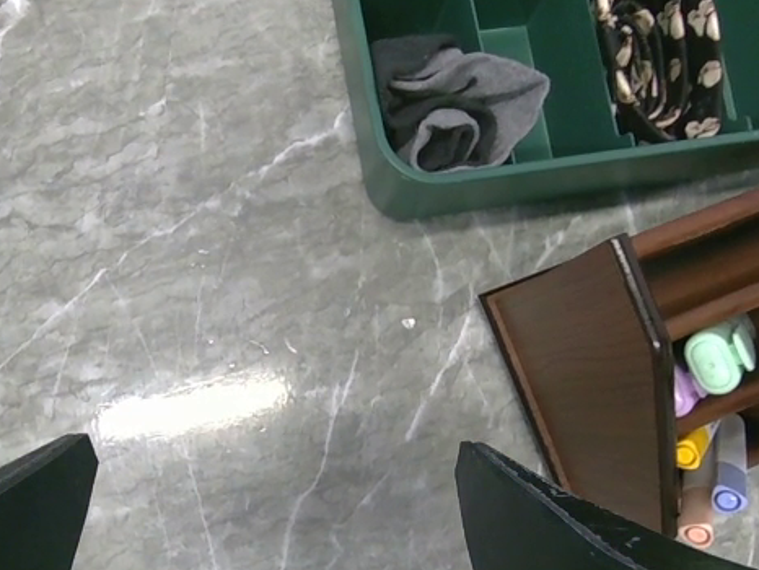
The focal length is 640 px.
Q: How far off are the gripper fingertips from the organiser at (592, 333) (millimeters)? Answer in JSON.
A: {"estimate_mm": 180}
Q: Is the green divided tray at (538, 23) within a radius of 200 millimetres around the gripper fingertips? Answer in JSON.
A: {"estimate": false}
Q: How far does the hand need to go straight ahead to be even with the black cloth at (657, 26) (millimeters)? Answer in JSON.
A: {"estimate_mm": 281}
